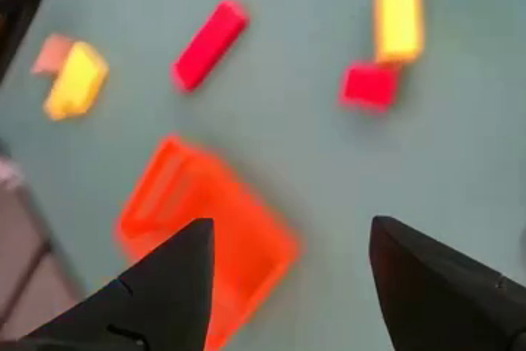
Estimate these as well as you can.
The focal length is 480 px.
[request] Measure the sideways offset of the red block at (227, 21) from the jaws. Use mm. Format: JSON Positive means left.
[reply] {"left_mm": 40}
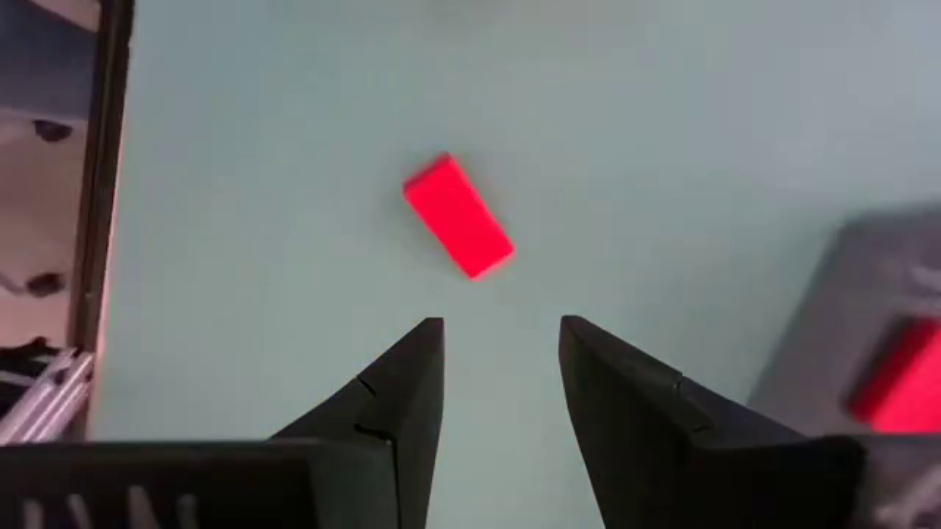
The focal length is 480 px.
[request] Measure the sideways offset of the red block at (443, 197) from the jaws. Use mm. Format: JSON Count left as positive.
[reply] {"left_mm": 23}
